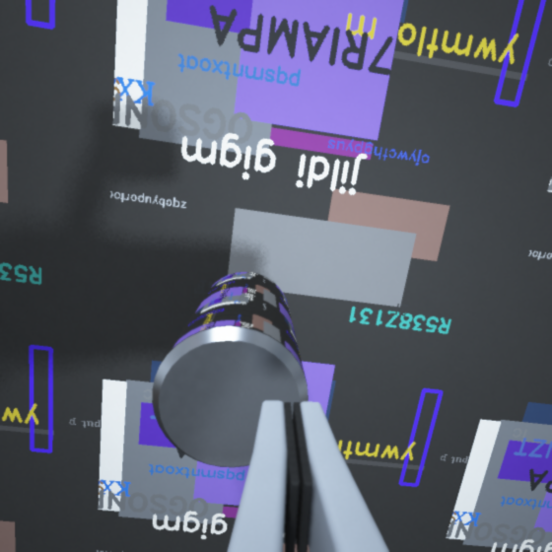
Which is farther from the spot the photo was taken from, the can @ column 229, row 371 or the spot at column 92, row 445?
Answer:
The spot at column 92, row 445 is further.
Which of the spot at column 489, row 181 and the spot at column 448, row 472 is at the front, depth-wise?
Answer:
The closer one is the spot at column 489, row 181.
How far back from the lens is the spot at column 458, row 486? Give it in inches.
Answer:
Estimated at 11.7 inches.
